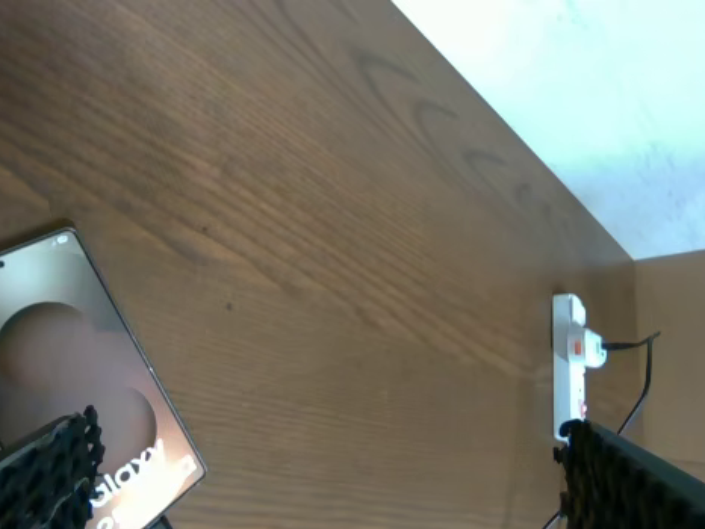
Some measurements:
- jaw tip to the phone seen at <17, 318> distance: 20.7 cm
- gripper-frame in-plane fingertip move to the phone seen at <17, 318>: left by 15.4 cm; down by 4.9 cm
